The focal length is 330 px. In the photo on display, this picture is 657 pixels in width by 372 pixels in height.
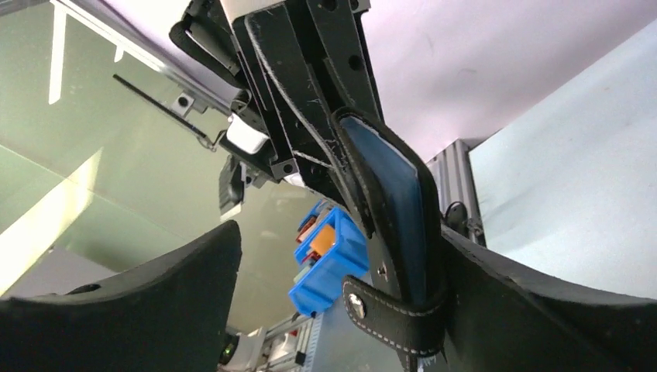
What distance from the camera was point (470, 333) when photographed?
10.1 centimetres

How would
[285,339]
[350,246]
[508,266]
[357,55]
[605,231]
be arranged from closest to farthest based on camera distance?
[508,266] < [357,55] < [605,231] < [350,246] < [285,339]

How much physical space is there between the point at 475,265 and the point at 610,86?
0.592 m

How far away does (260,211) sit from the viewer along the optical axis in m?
1.480

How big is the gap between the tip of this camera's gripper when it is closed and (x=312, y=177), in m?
0.059

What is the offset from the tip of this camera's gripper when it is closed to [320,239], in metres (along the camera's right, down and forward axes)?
(-0.027, 0.118, 0.711)

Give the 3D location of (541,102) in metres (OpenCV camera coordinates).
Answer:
(0.394, -0.159, 0.620)

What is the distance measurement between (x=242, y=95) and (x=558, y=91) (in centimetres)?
57.7

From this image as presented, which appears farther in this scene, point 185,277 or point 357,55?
point 357,55

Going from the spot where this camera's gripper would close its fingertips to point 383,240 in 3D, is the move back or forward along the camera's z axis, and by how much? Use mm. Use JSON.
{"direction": "back", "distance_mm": 44}

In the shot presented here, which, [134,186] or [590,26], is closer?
[590,26]

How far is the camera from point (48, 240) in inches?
75.07

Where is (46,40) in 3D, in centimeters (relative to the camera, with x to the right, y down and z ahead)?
(-92.5, -47.6, 107.1)

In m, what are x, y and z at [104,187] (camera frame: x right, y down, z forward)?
(-1.056, 0.002, 1.536)

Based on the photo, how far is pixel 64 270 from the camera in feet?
5.953

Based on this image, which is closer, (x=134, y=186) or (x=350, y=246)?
(x=350, y=246)

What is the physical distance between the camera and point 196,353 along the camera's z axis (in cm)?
10.4

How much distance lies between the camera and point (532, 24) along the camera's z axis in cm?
59.2

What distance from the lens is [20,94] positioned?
4.046 ft

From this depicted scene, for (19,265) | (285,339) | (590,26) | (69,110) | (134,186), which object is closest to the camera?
(590,26)

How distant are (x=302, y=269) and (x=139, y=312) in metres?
0.826

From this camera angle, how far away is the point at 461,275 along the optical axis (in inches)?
4.22

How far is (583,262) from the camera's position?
398 mm

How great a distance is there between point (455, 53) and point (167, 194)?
4.329 ft

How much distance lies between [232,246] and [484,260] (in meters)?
0.097

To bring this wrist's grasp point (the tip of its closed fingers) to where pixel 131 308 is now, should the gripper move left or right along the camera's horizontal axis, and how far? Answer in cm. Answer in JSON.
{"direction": "left", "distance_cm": 4.2}

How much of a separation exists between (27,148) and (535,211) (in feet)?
6.199
